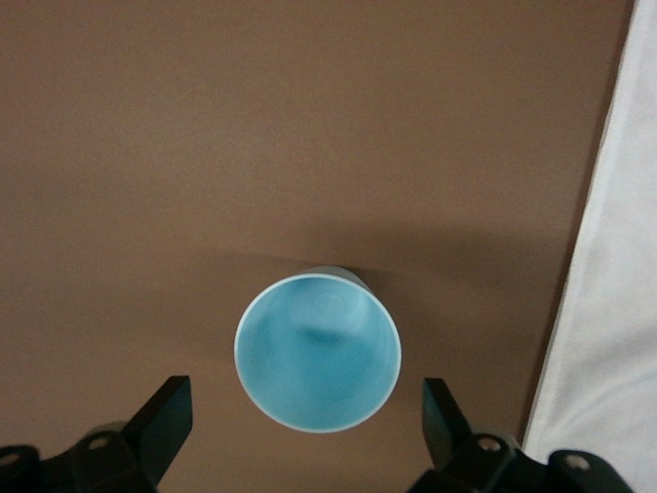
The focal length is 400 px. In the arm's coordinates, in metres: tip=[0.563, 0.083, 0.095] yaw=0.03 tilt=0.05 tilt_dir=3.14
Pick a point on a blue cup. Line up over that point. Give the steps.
Blue cup: at (318, 348)
Spot straight below the gripper: (324, 333)
Offset right in the image: about -0.003 m
Offset up in the image: about -0.008 m
Image right, in the arm's axes = (cos(yaw), sin(yaw)) = (cos(0.03), sin(0.03)) = (1.000, 0.030)
Image up, in the arm's axes = (-sin(yaw), cos(yaw)) = (-0.030, 1.000)
Move = offset right * image right + offset up * image up = -0.003 * (1.000, 0.030) + (-0.008) * (-0.030, 1.000) = (-0.003, -0.008) m
Target = tip + move = (0.563, 0.083) + (-0.003, -0.008) = (0.560, 0.075) m
Distance to move = sqrt((-0.003)^2 + (-0.008)^2) = 0.009 m
Already lined up (within 0.02 m)? 0.009 < 0.02, so yes
